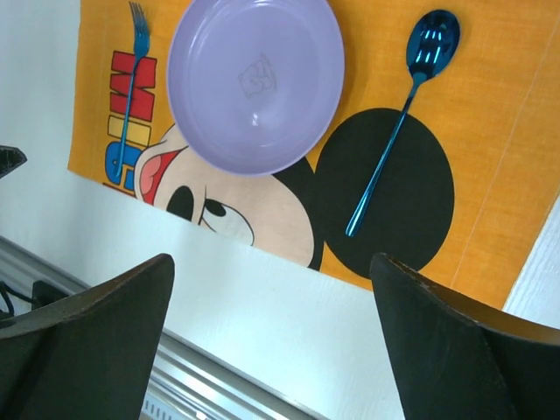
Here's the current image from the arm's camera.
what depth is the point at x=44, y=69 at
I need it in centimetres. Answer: 49 cm.
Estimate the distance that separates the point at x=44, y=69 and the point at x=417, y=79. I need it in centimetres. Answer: 51 cm
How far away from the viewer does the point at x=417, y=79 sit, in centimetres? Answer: It's 30 cm away.
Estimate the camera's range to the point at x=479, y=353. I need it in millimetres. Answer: Approximately 72 mm.
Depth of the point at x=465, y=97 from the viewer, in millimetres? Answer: The depth is 288 mm.
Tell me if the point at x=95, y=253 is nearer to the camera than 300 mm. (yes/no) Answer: No.
